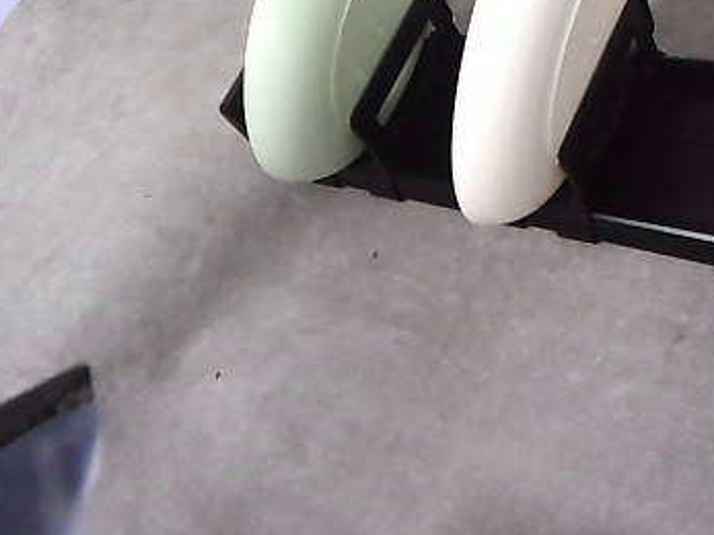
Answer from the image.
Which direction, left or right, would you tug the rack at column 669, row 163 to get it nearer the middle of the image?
Left
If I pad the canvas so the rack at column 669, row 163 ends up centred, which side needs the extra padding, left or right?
Right
